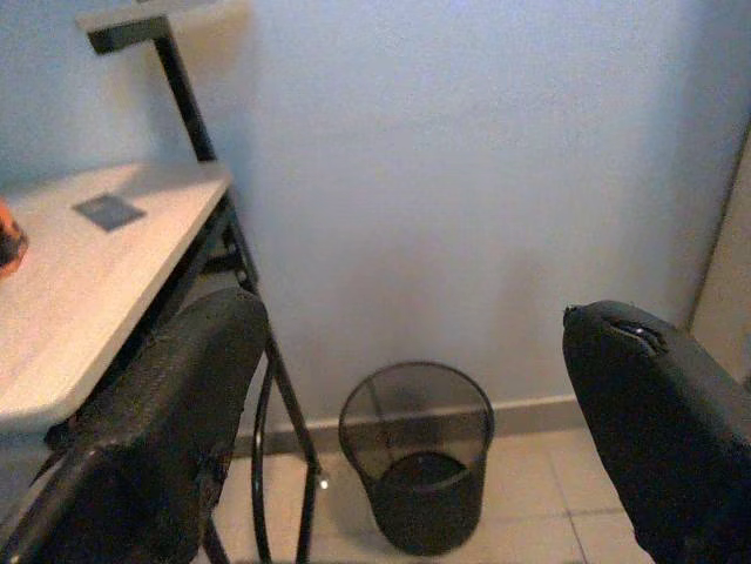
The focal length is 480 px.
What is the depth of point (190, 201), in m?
0.541
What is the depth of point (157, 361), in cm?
6.8
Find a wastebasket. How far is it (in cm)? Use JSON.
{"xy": [418, 492], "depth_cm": 77.1}
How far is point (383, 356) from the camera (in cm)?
91.2
